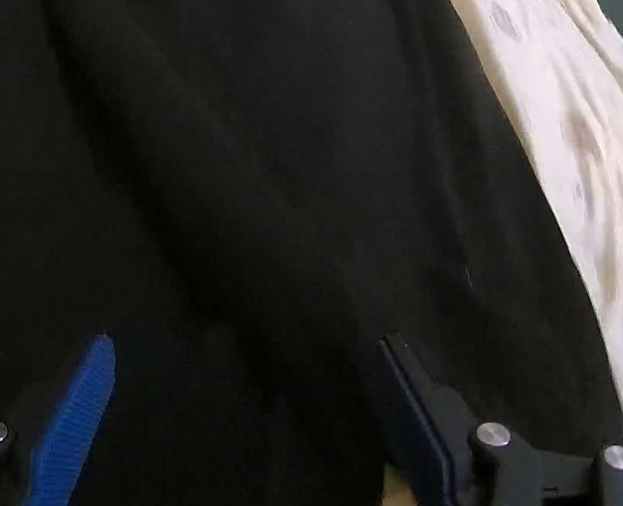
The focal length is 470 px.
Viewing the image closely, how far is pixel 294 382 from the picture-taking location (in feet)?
0.60

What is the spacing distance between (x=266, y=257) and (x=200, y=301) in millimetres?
31

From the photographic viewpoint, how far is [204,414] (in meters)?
0.17

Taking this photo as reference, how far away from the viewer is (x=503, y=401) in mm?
234

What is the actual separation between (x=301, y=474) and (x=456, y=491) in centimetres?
12.2

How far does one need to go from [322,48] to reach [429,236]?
0.12 m

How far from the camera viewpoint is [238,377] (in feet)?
0.58

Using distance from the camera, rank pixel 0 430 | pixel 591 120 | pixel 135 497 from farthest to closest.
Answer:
pixel 591 120 > pixel 135 497 > pixel 0 430

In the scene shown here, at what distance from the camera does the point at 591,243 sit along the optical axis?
0.40m

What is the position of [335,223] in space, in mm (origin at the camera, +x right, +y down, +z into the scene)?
(12, -14, 225)

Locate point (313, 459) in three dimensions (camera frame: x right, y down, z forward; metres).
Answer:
(0.003, 0.086, 0.183)

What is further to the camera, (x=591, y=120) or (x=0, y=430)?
(x=591, y=120)

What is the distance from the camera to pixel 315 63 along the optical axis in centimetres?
24.8

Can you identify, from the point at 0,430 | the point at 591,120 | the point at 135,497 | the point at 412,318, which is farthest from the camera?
the point at 591,120

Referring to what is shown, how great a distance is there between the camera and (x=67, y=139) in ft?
0.54

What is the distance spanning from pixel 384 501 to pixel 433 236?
145mm

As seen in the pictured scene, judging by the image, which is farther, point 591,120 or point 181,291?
point 591,120

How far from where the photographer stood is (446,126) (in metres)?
0.31

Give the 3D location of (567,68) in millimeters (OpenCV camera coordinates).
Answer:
(383, -253, 568)

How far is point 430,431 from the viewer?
8.6 cm

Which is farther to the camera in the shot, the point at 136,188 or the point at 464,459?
the point at 136,188

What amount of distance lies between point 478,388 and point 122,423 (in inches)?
7.07

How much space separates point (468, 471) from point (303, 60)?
0.735 feet
